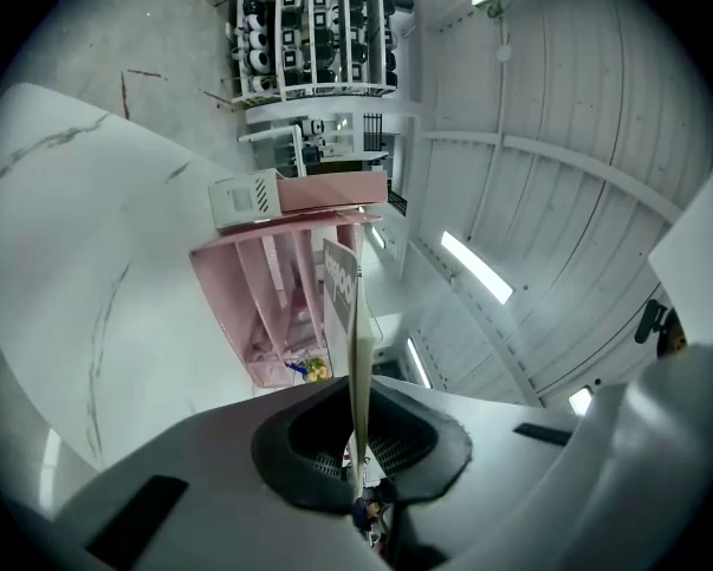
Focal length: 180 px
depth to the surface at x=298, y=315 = 19.1 inches
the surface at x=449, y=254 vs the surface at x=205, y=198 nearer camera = The surface at x=205, y=198
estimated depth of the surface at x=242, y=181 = 10.0 inches
